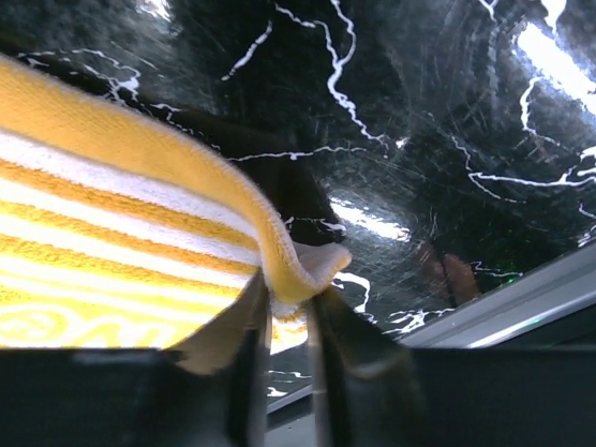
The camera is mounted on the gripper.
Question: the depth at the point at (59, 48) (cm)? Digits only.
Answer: 8.1

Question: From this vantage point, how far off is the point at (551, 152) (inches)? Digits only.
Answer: 4.5

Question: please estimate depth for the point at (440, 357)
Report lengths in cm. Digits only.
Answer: 3.4

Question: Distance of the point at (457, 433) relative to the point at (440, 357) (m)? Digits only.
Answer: 0.006

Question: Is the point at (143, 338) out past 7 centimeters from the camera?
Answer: yes

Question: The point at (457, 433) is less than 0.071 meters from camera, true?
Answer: yes

